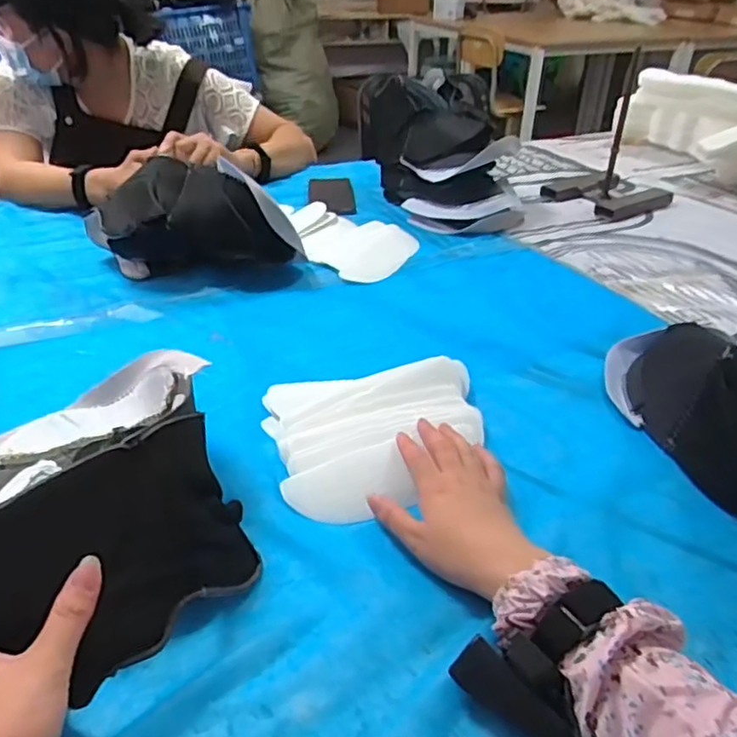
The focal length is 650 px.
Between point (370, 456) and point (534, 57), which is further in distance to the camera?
point (534, 57)

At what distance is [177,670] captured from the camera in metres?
0.394

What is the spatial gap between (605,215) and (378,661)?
31.99 inches

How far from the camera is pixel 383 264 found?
2.866ft

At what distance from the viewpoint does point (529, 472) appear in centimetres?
54.3

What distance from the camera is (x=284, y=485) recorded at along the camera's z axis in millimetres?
513

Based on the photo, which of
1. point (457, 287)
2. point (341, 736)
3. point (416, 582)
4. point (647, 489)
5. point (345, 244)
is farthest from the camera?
point (345, 244)

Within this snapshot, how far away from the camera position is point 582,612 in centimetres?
36.9

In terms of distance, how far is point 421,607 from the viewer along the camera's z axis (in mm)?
429

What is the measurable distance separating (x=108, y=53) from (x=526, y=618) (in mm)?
1151

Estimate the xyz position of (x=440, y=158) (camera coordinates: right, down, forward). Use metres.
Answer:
(0.109, -0.315, 0.982)

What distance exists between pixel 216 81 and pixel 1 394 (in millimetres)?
779

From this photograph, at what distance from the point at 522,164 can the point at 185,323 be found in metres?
0.773

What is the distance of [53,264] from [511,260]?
619mm

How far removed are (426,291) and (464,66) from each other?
2.237 meters

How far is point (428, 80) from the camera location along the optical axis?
41.31 inches

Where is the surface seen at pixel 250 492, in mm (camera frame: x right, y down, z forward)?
(-95, 100, 517)

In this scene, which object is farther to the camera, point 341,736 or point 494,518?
point 494,518

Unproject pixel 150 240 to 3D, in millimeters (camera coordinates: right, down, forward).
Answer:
(-265, -155, 793)

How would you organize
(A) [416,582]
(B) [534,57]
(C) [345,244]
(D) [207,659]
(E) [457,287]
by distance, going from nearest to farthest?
(D) [207,659]
(A) [416,582]
(E) [457,287]
(C) [345,244]
(B) [534,57]

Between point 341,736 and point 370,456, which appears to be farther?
point 370,456

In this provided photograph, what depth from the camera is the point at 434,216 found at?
993 millimetres

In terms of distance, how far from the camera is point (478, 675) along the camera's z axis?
14.35 inches
